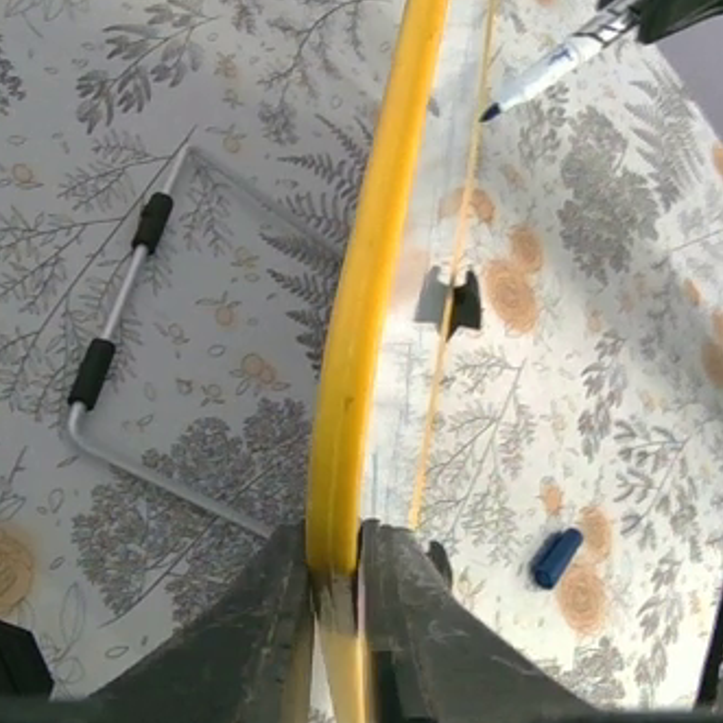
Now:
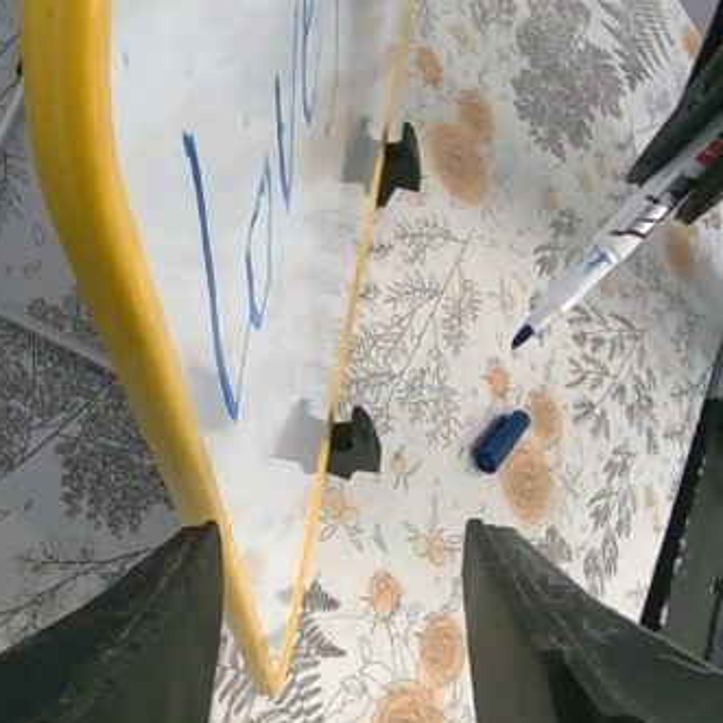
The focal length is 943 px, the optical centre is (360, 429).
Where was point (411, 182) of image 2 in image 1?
[474, 319]
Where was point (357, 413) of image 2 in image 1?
[429, 539]
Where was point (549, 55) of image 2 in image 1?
[590, 185]
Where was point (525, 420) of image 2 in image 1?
[578, 536]
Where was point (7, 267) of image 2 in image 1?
[124, 422]
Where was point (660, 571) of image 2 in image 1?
[707, 675]
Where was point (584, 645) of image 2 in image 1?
on the gripper
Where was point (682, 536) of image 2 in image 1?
out of view
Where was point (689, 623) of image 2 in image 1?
out of view
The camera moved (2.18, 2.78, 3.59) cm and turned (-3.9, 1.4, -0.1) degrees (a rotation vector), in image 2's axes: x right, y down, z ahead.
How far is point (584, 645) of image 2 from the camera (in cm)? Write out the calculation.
Same point in image 1: it moves with the camera, so can't triangulate
Estimated depth ≈ 9.2 cm
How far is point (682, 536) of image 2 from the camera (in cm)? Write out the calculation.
Same point in image 1: out of view, so can't triangulate
Estimated depth ≈ 55.7 cm
